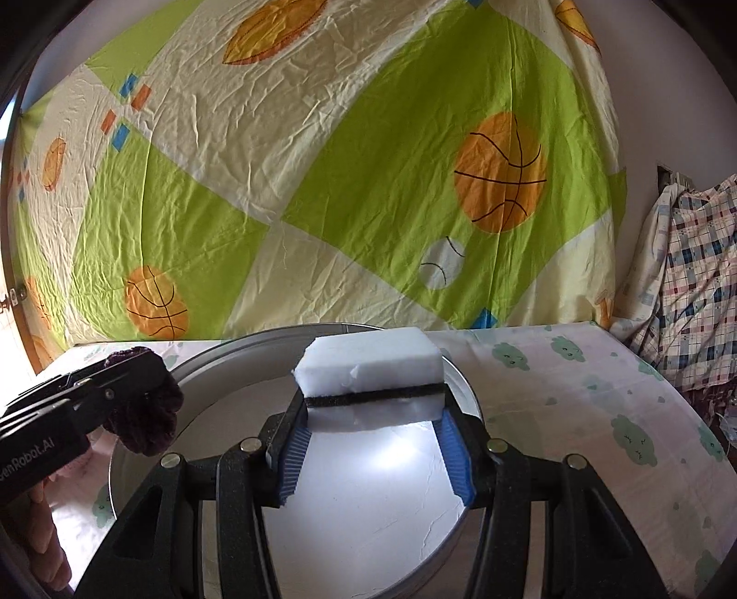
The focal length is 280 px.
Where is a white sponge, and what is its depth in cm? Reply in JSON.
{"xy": [392, 358], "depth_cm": 9.6}
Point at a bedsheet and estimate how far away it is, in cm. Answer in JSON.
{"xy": [561, 390], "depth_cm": 24.5}
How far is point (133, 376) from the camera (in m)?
0.099
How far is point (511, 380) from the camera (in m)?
0.278
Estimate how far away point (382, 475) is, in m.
0.182
